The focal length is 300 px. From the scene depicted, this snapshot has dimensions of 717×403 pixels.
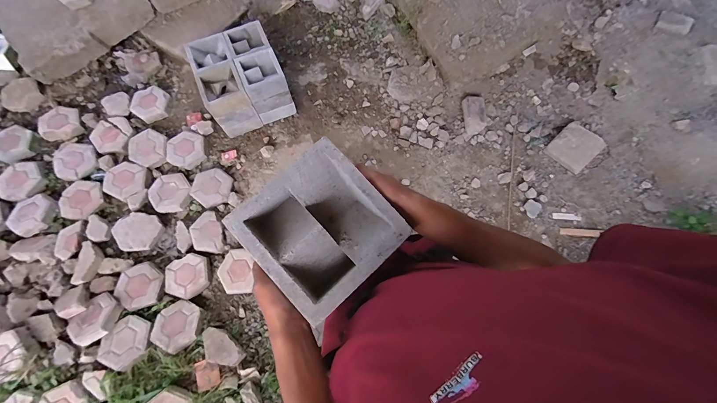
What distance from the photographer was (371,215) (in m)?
0.480

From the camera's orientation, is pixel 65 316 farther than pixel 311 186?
Yes

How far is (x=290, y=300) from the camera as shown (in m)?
0.419

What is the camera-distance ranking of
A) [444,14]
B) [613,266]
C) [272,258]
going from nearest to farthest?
1. [613,266]
2. [272,258]
3. [444,14]

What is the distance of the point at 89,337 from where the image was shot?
128.8 centimetres

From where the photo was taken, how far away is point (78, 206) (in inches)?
59.47

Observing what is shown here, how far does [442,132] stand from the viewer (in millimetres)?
1692

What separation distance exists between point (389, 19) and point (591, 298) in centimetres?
202.0

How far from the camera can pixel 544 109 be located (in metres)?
1.693

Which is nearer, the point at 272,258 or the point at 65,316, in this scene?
the point at 272,258

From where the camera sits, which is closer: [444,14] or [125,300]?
[125,300]

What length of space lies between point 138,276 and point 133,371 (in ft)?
1.324

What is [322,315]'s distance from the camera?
16.46 inches

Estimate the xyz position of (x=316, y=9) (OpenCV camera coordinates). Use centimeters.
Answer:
(-26.9, -121.8, 192.2)

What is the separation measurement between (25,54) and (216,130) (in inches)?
44.80

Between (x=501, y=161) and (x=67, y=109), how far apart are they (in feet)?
7.990

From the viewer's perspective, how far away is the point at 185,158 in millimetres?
1626

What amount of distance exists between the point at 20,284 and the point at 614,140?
2.948 m

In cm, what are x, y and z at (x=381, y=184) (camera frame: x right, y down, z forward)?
(3.5, -2.7, 46.6)

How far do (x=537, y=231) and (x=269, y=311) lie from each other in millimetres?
1528

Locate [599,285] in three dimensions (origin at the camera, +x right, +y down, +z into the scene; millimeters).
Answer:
(181, 63, 227)

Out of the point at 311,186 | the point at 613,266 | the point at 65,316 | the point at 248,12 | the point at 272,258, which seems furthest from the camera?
the point at 248,12

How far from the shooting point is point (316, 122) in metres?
1.748
